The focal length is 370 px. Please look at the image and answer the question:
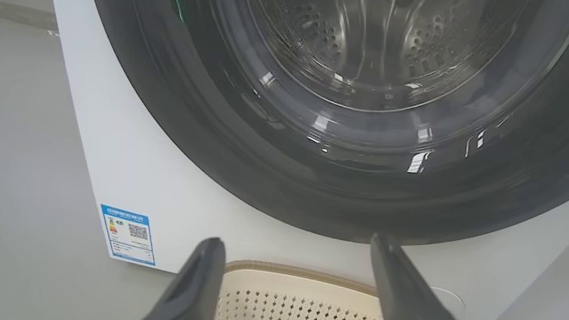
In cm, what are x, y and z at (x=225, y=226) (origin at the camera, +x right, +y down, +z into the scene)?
(-7.5, 8.6, 47.8)

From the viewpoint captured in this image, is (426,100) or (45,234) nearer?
(426,100)

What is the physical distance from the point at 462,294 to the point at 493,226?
18.1cm

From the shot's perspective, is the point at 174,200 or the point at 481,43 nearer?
the point at 481,43

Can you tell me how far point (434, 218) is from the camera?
36.1cm

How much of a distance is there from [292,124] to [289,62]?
0.061 meters

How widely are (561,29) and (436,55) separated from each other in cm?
10.2

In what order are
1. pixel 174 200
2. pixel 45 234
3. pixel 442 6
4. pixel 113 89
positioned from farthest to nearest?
pixel 45 234 > pixel 174 200 > pixel 113 89 > pixel 442 6

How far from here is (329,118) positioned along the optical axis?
39.2 centimetres

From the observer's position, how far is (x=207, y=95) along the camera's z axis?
0.359 metres

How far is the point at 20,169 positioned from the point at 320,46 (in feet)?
2.110

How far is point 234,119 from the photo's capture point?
37.0cm

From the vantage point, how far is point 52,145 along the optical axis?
2.574 feet

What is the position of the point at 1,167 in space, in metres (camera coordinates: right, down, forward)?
(-0.525, 0.015, 0.710)

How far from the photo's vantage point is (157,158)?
43.3 cm

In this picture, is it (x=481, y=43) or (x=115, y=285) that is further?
(x=115, y=285)

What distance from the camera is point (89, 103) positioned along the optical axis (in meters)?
0.411

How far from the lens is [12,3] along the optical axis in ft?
3.717

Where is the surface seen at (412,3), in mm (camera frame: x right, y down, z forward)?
(115, -141, 336)

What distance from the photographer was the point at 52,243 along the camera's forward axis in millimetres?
596

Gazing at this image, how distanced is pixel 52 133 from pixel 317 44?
0.690 metres

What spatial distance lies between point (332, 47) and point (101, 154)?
0.292 m

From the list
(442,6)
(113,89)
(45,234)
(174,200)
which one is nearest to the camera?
(442,6)
